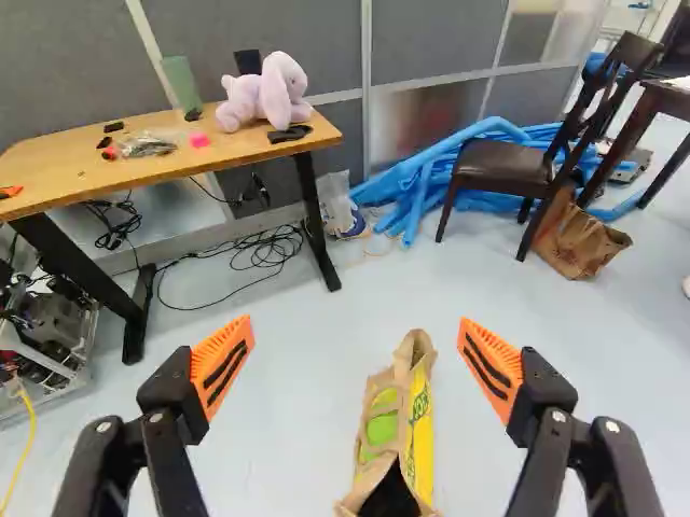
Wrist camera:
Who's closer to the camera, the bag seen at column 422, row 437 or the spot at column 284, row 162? bag seen at column 422, row 437
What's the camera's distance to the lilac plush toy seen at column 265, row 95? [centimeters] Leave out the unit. 69.0
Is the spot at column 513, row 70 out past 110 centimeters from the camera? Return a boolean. True
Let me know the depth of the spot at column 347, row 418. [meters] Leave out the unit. 0.870
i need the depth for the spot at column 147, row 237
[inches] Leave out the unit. 52.2
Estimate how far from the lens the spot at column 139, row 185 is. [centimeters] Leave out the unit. 59.6
